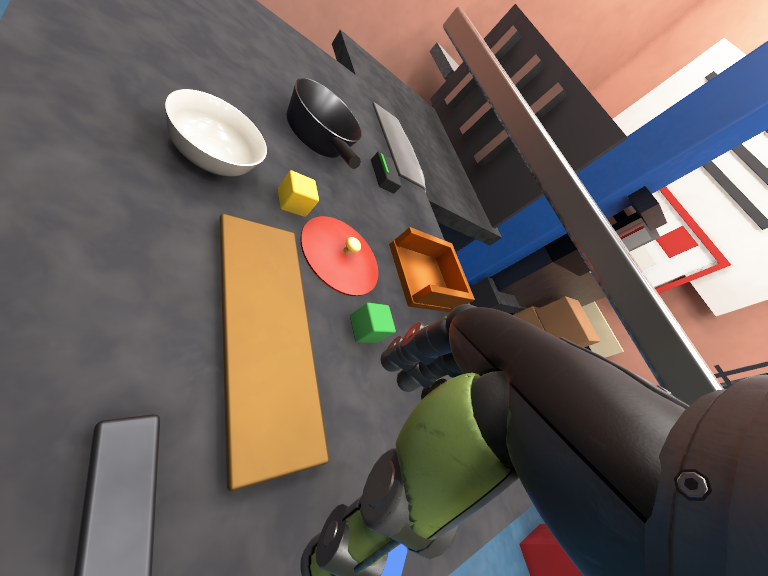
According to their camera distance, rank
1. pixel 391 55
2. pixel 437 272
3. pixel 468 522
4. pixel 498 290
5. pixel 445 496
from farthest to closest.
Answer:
pixel 391 55 → pixel 498 290 → pixel 437 272 → pixel 468 522 → pixel 445 496

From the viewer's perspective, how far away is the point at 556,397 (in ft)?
0.219

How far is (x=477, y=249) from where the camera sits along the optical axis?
2370 millimetres

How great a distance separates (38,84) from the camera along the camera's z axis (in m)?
0.331

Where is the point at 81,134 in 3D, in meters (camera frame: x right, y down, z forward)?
(-0.320, -0.162, 0.336)

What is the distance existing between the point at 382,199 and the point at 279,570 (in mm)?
625

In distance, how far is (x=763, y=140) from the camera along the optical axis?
2857 millimetres

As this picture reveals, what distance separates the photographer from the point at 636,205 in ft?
5.917

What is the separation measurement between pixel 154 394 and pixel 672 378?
63.3 centimetres

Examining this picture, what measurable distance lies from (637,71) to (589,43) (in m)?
0.757

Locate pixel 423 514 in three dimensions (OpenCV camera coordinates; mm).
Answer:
(11, 60, 85)

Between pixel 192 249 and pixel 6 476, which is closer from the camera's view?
pixel 6 476

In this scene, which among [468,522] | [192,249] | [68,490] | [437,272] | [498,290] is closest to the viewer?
[68,490]

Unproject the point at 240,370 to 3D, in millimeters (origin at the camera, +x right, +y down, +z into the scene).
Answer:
(-142, 81, 314)

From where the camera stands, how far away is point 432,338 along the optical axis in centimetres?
15.1

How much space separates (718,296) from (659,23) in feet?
10.095

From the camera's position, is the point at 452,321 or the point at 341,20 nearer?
the point at 452,321

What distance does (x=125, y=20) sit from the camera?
454 millimetres

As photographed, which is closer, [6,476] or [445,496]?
[445,496]

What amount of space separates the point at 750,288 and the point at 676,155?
7.248 feet

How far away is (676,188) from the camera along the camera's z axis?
10.649 feet

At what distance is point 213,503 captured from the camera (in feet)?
0.863

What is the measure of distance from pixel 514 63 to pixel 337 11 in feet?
7.499
